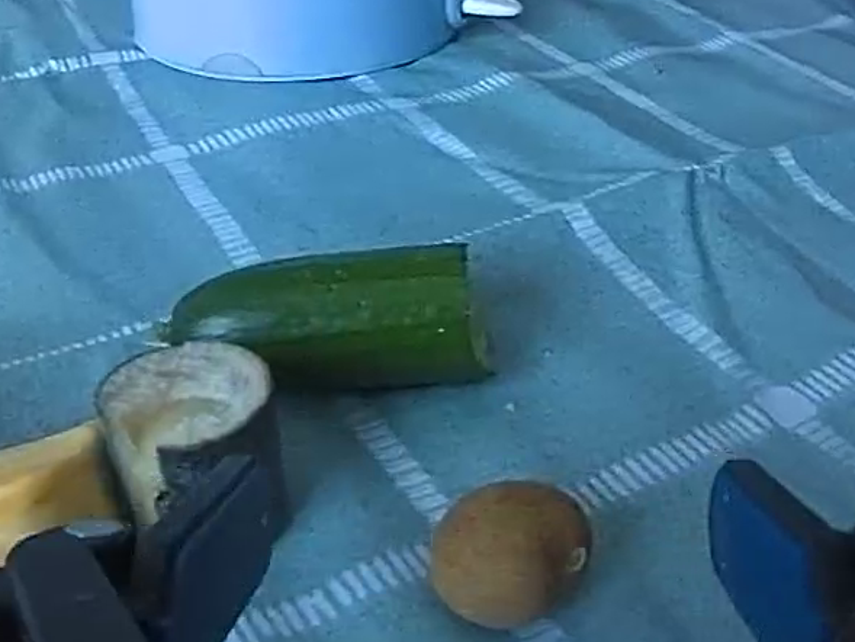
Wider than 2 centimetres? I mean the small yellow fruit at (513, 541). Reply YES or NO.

YES

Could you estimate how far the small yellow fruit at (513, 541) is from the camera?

Depth: 18.8 centimetres.

